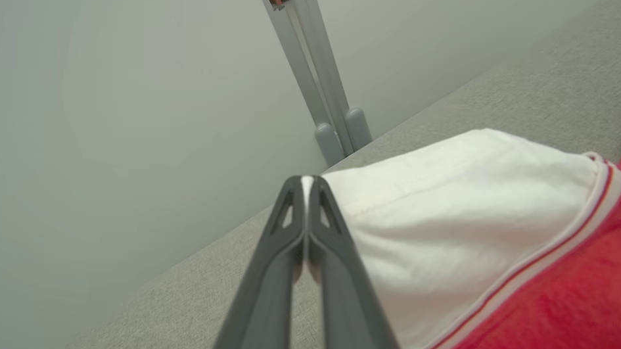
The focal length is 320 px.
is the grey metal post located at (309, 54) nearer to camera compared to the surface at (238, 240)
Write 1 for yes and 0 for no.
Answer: 0
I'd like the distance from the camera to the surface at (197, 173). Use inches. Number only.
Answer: 22.9
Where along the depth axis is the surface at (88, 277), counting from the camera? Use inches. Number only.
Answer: 23.8
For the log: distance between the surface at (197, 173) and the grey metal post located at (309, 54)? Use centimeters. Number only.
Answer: 29.3
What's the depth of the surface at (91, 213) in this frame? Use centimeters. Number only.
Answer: 54.0
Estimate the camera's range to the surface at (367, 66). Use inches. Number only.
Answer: 23.5
